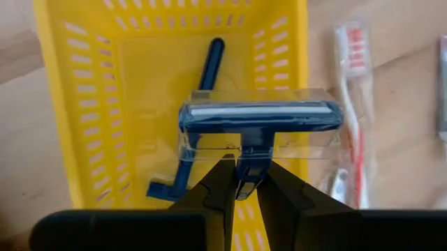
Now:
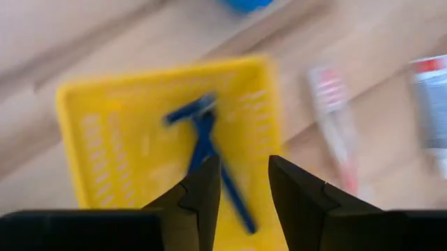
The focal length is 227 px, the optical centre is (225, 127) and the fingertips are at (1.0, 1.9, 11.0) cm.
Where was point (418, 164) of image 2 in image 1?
[428, 147]
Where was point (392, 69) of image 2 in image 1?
[422, 41]
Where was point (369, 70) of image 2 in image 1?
[401, 37]
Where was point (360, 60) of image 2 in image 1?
[392, 25]
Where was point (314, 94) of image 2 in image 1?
[339, 53]
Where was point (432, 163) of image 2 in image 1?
[441, 147]
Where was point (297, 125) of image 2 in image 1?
[317, 82]
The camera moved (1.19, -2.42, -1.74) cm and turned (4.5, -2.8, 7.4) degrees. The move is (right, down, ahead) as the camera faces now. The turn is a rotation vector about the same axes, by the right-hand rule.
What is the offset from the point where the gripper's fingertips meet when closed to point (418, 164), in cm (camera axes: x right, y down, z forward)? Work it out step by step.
In image 1: (428, 147)
Lens distortion: small
With the camera's turn undone = (428, 147) rotated by (-4.5, 2.8, -7.4) degrees = (452, 138)
Parallax in x = 452 - 418 = 34 px
Pixels from centre = 452 - 225 = 227 px
Depth = (focal length * move right - pixels from centre * move ahead) / parallax = (227 * 1.19 - 227 * (-1.74)) / 34 = (270.13 - (-394.98)) / 34 = 665.11 / 34 = 19.6 cm
Right of the camera ~ 17.0 cm
Down from the camera ~ 3.2 cm
Offset = (right, down, depth) - fingertips = (17.0, 3.2, 19.6) - (1.0, 1.9, 11.0) = (16.0, 1.3, 8.6) cm
Between the fingers? no
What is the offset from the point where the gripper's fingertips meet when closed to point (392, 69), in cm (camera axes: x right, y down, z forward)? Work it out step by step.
In image 1: (422, 41)
Lens distortion: small
With the camera's turn undone = (422, 41) rotated by (-4.5, 2.8, -7.4) degrees = (424, 32)
Parallax in y = 32 - 69 = -37 px
Pixels from centre = 32 - 127 = -95 px
Depth = (focal length * move down - pixels from centre * move ahead) / parallax = (227 * (-2.42) - (-95) * (-1.74)) / (-37) = (-549.34 - 165.3) / (-37) = -714.64 / (-37) = 19.3 cm
Right of the camera ~ 14.4 cm
Down from the camera ~ -5.0 cm
Offset = (right, down, depth) - fingertips = (14.4, -5.0, 19.3) - (1.0, 1.9, 11.0) = (13.4, -6.9, 8.3) cm
Between the fingers? no
